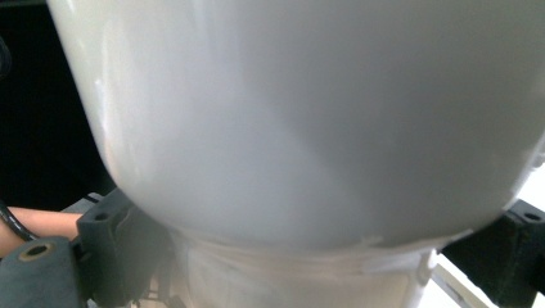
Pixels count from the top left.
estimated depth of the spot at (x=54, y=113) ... 116 cm.
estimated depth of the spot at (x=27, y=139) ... 114 cm.
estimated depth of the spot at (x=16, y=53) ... 100 cm.
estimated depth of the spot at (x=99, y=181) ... 142 cm.
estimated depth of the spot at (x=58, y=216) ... 37 cm.
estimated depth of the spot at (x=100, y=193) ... 145 cm.
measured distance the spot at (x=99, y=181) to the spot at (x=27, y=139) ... 37 cm.
